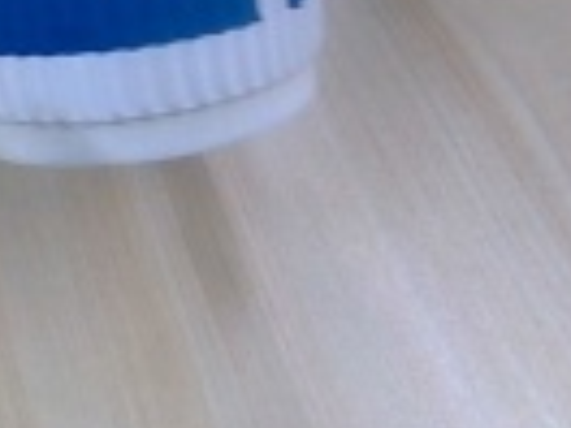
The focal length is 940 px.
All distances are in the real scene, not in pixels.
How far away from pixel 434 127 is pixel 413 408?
6.2 cm

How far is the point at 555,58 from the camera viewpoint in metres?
0.222

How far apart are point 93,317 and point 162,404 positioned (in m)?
0.022

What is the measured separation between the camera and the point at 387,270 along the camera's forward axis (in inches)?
7.85

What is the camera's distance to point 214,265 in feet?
0.647

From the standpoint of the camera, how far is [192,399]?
187 mm

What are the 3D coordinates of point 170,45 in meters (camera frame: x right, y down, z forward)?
(-0.015, -0.021, 0.117)

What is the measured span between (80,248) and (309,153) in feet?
0.177

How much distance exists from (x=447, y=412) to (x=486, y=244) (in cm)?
3.6

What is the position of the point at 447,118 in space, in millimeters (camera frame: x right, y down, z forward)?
(36, -22, 214)

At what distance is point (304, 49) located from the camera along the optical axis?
129mm

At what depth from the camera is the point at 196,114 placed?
0.401ft

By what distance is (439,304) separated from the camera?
0.197 meters

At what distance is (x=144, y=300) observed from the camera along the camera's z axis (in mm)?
194

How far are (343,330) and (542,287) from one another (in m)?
0.042

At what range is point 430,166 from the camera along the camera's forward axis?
209mm

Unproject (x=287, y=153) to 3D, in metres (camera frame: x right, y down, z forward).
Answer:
(0.000, -0.014, 0.208)
